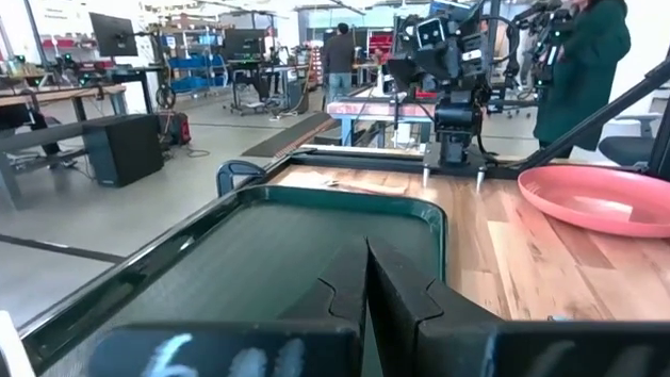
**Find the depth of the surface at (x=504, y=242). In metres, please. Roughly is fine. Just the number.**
0.47

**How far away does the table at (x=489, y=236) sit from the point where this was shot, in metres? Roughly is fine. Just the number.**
0.48

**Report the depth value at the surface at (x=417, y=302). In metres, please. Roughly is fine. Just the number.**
0.06

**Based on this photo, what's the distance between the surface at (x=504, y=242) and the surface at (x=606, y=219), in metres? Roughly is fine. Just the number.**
0.14

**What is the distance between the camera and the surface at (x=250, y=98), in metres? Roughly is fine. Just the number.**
5.54

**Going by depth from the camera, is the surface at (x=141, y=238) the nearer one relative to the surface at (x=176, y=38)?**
yes

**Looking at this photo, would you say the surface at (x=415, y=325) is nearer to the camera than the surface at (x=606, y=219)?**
yes

